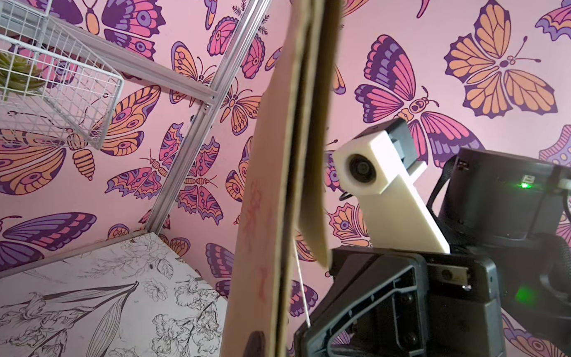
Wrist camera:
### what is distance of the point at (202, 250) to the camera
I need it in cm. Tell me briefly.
The range from the camera to the point at (202, 250) is 77.9 centimeters.

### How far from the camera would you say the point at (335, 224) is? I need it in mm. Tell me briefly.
The point at (335, 224) sits 663 millimeters from the camera.

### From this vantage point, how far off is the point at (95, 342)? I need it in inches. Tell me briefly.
Looking through the camera, the point at (95, 342) is about 17.3 inches away.

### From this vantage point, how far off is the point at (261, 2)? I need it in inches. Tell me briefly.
The depth of the point at (261, 2) is 26.9 inches.

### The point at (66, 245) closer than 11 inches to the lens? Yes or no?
no

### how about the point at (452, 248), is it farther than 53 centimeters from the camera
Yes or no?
no

